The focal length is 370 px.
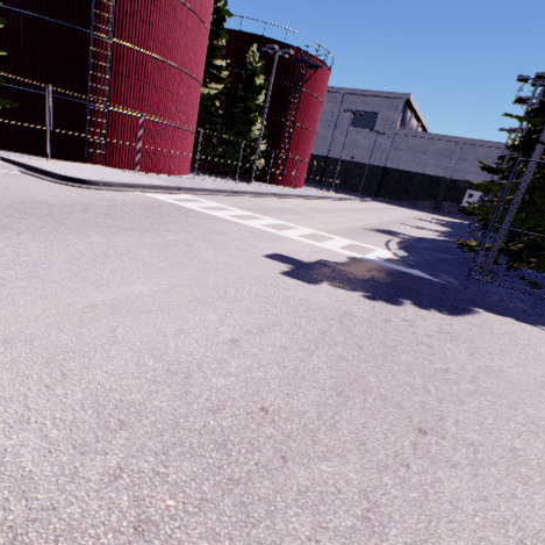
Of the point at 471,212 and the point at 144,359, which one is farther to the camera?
the point at 471,212

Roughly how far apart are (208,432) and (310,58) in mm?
41068

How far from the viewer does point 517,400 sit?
4462mm

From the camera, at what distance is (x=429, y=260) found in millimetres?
12392

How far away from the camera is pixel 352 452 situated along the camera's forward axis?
288cm

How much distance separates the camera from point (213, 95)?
3161 centimetres

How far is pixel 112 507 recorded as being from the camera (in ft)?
6.29

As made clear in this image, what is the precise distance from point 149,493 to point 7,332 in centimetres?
227

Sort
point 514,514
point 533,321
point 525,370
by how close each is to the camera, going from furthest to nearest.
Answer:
point 533,321
point 525,370
point 514,514

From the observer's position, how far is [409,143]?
6305 centimetres

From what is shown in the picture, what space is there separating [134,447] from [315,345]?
8.79 ft

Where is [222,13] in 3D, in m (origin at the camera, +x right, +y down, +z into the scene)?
(-4.14, -20.39, 30.67)

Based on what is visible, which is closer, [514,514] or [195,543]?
[195,543]

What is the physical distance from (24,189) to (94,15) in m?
12.7

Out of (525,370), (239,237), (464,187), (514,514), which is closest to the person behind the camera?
(514,514)

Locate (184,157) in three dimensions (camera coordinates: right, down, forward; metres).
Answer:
(-6.17, -7.83, 25.63)

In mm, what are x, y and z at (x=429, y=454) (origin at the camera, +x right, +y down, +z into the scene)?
(1267, 1501, 3093)

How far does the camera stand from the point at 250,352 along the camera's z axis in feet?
13.2

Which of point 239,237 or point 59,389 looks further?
point 239,237

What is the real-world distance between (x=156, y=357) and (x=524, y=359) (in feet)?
17.7

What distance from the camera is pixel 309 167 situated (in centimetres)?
7048

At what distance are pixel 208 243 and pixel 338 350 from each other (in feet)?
15.9

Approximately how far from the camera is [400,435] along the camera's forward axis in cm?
325
